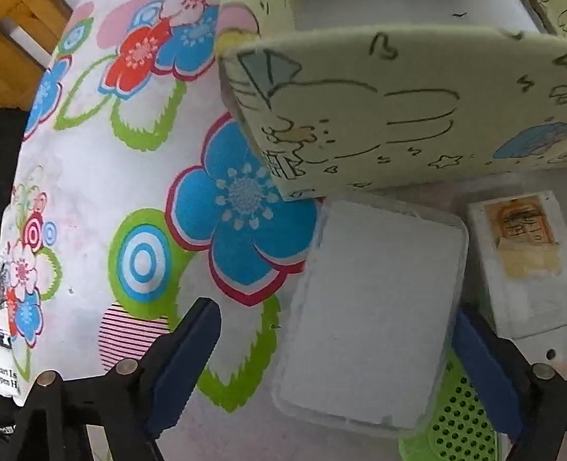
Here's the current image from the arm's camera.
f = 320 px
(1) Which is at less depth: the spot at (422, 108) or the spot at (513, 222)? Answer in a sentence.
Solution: Of the spot at (513, 222) and the spot at (422, 108), the one nearer the lens is the spot at (422, 108).
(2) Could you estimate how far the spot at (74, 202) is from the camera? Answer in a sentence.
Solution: The scene depth at the spot at (74, 202) is 6.8 inches.
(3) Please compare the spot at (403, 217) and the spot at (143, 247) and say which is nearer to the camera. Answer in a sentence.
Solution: Looking at the spot at (403, 217) and the spot at (143, 247), the camera sits closer to the spot at (403, 217).
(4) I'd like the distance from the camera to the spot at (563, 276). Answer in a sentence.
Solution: The spot at (563, 276) appears at a camera distance of 3.4 inches.
